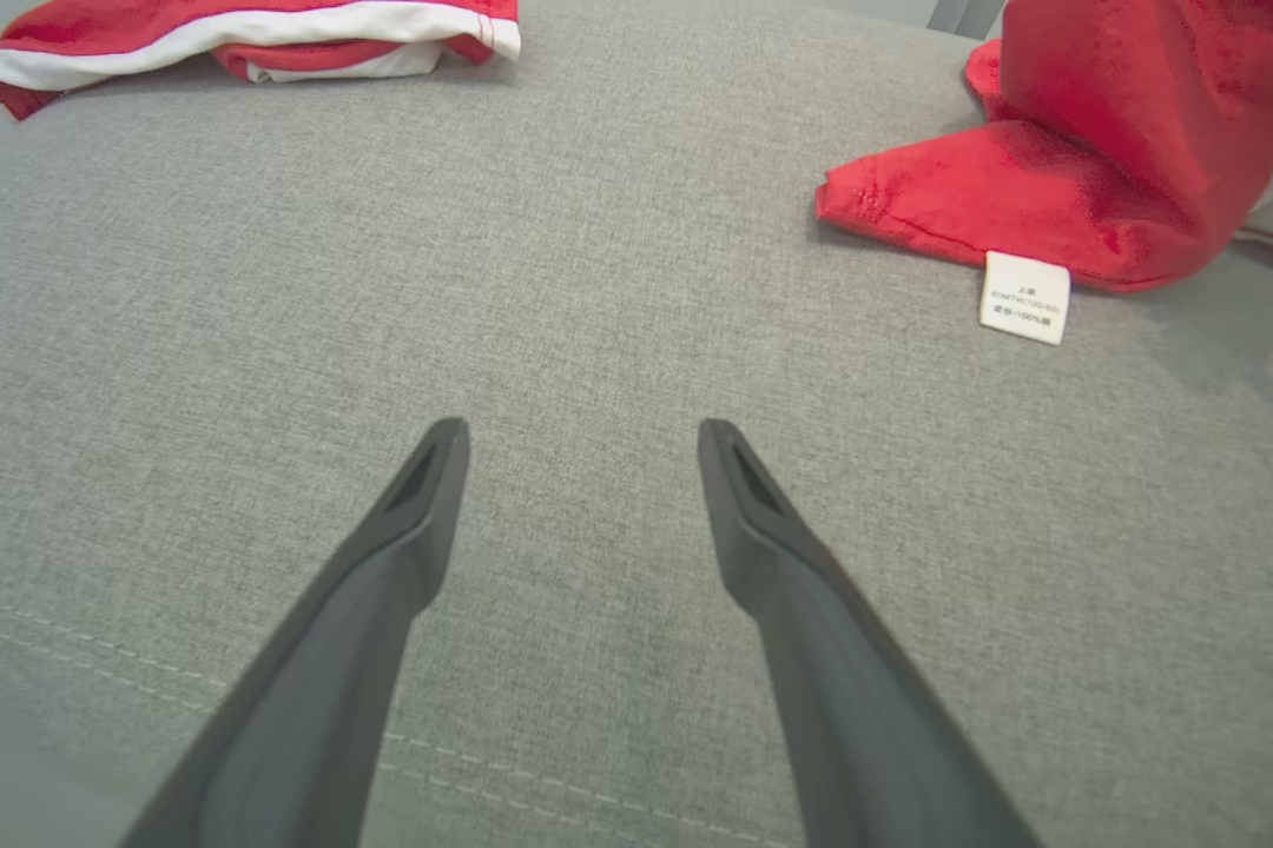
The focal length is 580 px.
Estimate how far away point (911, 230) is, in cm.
18.6
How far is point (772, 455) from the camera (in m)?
0.152
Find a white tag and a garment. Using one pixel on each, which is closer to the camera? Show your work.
White tag: pixel (1023, 302), depth: about 18.3 cm
Garment: pixel (80, 42), depth: about 24.4 cm
Compare the depths: 18.3 < 24.4
Closer: white tag
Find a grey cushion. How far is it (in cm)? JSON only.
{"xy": [249, 275], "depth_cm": 17.7}
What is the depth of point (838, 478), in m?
0.150
